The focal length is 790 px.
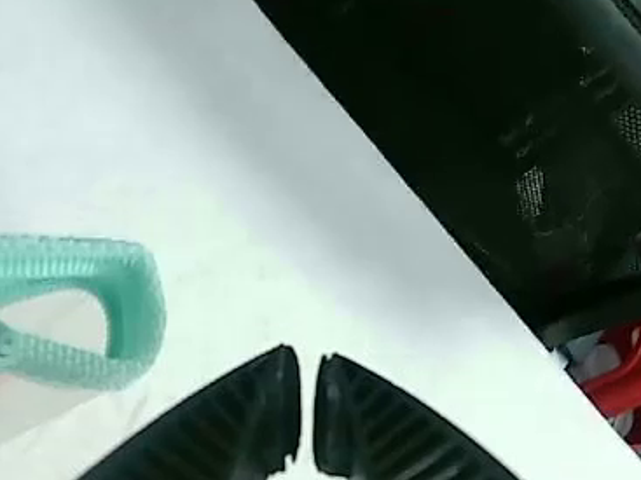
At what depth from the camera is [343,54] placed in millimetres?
641

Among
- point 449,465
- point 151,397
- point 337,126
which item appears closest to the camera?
point 449,465

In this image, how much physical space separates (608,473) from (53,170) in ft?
1.431

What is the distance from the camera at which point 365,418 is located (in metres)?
0.121

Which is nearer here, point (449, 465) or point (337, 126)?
point (449, 465)

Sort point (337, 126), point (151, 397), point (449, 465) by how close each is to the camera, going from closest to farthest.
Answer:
point (449, 465) → point (151, 397) → point (337, 126)

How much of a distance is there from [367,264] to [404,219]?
5.6cm

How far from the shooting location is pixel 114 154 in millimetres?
457

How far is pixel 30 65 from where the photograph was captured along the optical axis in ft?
1.479

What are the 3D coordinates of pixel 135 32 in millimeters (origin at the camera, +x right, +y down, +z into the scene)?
(-116, -131, 502)

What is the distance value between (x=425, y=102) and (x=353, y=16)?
87 mm

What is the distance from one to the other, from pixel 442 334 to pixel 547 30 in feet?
0.722

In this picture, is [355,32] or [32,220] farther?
[355,32]

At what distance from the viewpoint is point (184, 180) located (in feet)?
1.556

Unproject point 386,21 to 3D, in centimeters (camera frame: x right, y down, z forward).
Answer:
(5.1, -16.8, 60.6)

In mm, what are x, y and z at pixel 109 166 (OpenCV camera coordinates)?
(-119, -42, 452)

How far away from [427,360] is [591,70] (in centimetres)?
22.7

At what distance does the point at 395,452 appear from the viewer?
0.110 metres

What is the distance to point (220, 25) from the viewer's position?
0.545m

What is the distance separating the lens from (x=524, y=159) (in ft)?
1.980

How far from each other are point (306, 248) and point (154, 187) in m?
0.104

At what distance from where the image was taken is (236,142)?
50.9 centimetres

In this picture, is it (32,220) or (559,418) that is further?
(559,418)
